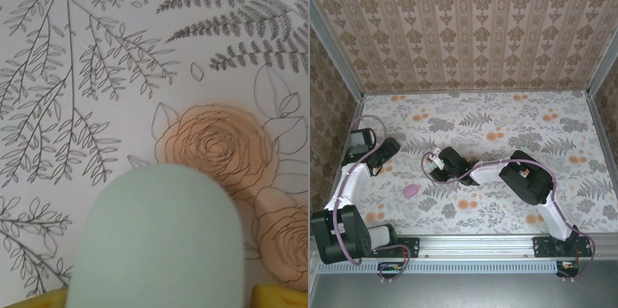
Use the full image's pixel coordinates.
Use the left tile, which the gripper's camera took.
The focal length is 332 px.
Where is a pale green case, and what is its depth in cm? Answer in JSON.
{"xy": [157, 244], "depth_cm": 7.8}
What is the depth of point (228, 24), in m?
0.14
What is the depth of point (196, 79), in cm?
13.0
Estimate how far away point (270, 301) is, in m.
0.08
